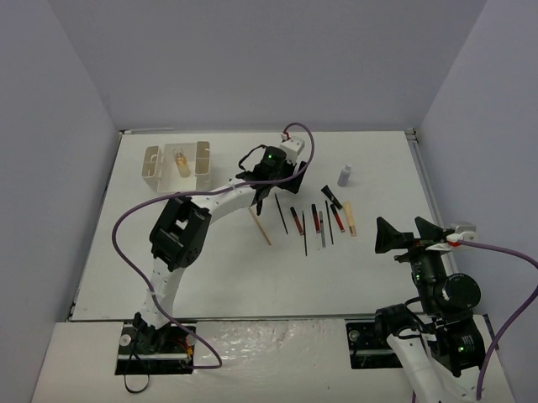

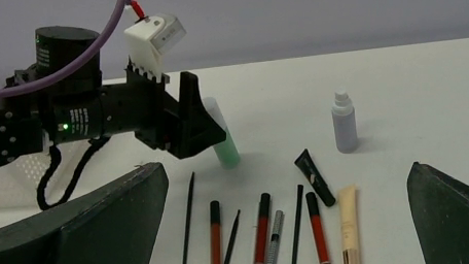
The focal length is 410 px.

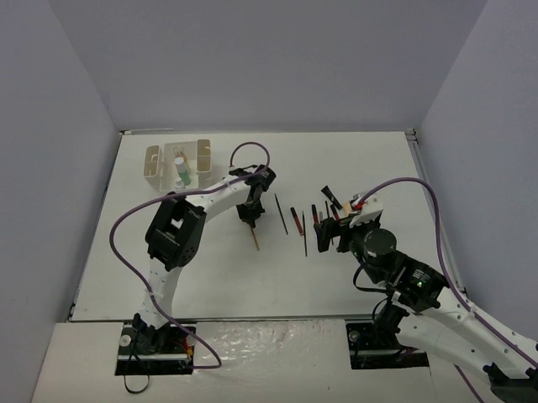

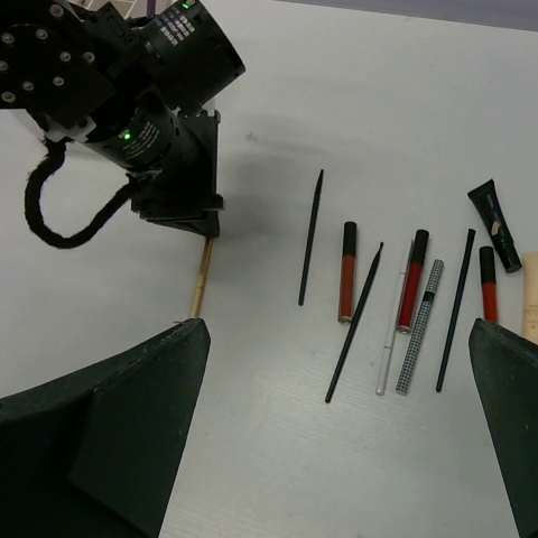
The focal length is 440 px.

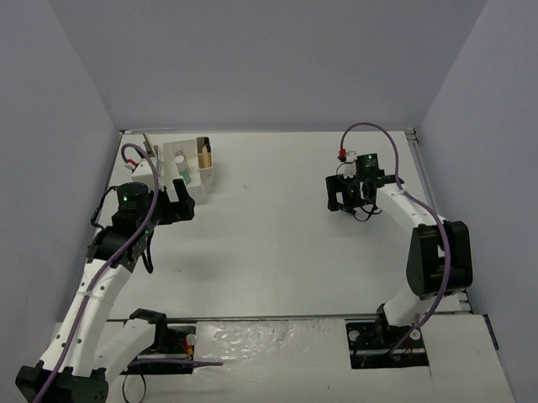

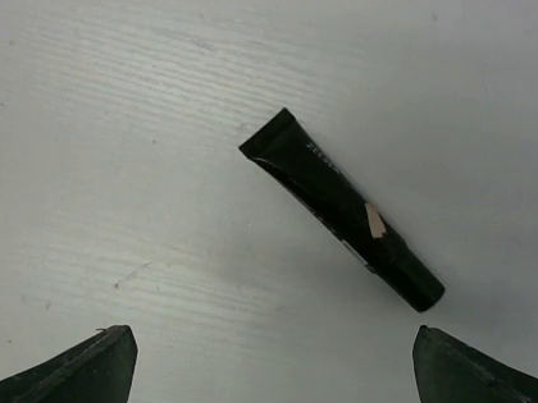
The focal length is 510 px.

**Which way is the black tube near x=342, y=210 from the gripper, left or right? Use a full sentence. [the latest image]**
The black tube near x=342, y=210 is positioned to the gripper's right.

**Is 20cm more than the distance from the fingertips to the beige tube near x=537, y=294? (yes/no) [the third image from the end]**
No

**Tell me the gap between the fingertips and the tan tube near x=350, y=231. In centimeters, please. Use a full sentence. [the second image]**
Measured at the fingertips, my distance to the tan tube near x=350, y=231 is 35.0cm.

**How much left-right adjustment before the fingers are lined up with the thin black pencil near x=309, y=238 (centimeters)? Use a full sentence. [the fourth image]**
For the fingers to line up with the thin black pencil near x=309, y=238, the hand should shift 2.7cm to the left.

